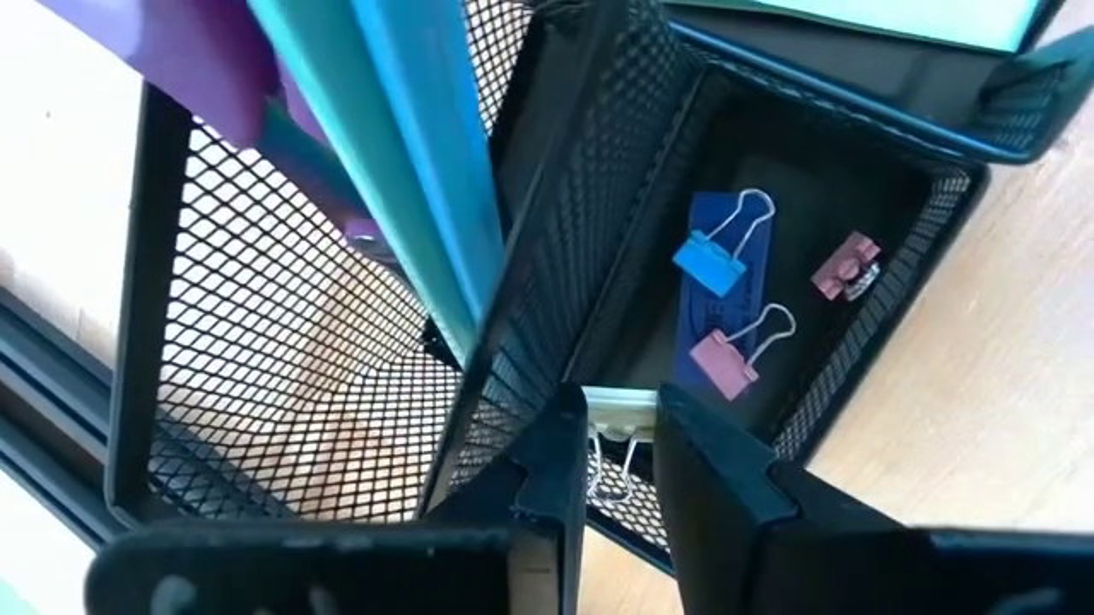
object length the pink binder clip at (848,272): 1.5 centimeters.
estimated width of the pink binder clip at (848,272): 1.1 centimeters.
distance camera to the pink binder clip at (848,272): 13.0 centimeters.
